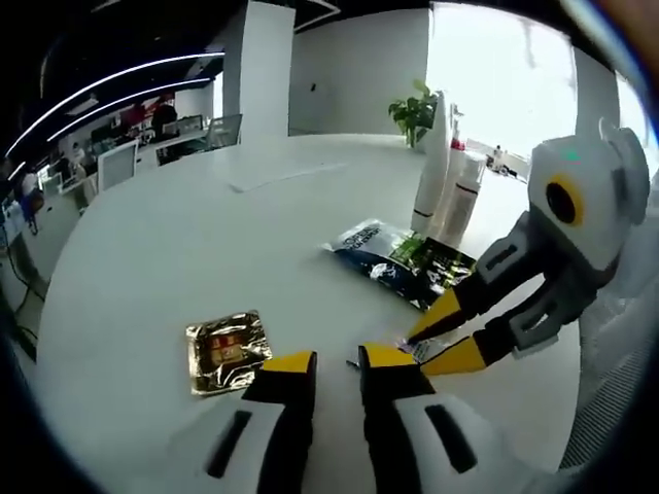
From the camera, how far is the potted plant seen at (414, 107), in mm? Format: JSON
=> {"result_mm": 778}
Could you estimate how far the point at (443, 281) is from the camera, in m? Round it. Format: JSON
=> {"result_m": 0.20}
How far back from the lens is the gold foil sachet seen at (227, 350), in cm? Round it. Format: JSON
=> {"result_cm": 13}
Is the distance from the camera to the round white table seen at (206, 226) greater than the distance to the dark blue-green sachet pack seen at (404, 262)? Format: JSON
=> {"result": true}
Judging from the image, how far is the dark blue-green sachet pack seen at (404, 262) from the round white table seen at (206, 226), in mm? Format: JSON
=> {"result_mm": 255}
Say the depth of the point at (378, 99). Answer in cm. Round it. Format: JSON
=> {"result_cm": 220}
